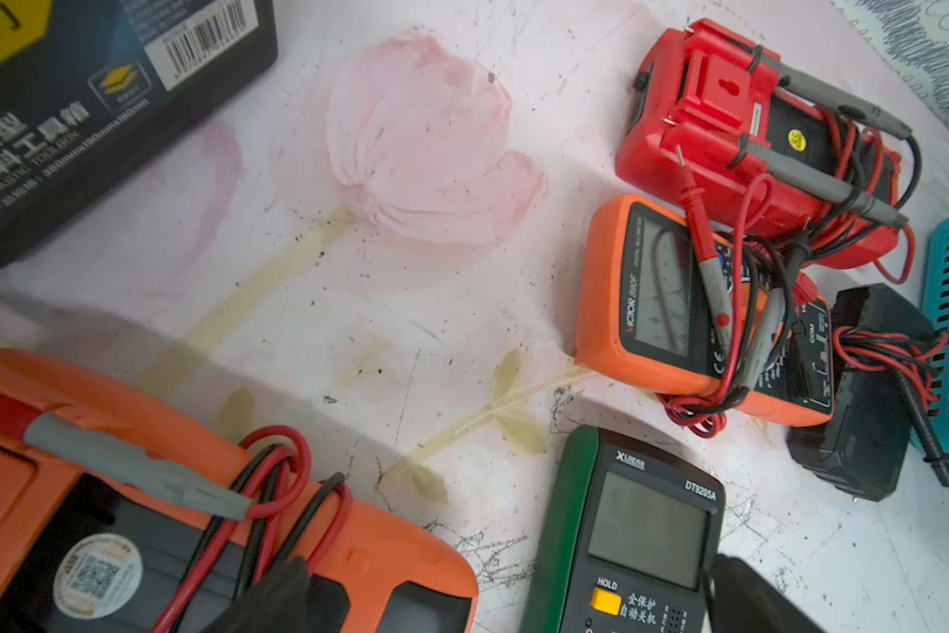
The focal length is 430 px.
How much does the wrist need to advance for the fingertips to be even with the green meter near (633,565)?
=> 6.7 centimeters along the approach axis.
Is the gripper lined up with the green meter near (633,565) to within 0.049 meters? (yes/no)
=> no
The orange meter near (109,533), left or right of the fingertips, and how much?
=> From here, 11.1 centimeters left.
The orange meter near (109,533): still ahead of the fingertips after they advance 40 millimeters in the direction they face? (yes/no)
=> no
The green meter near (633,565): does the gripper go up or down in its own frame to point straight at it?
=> It's down in the gripper's frame.
